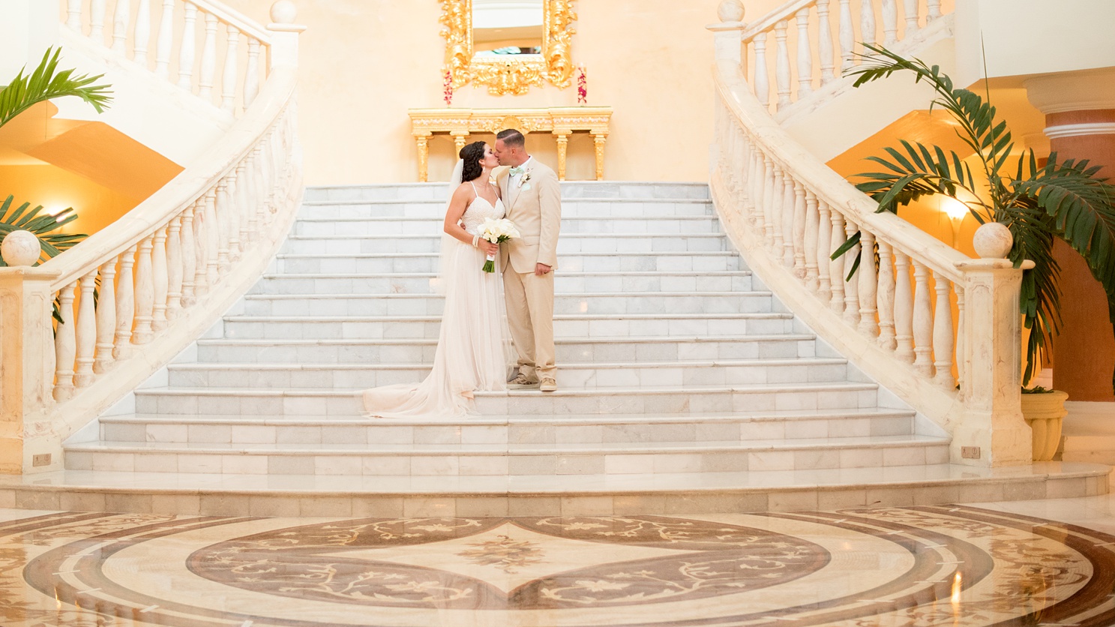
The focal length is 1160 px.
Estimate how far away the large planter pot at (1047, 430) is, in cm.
637.5
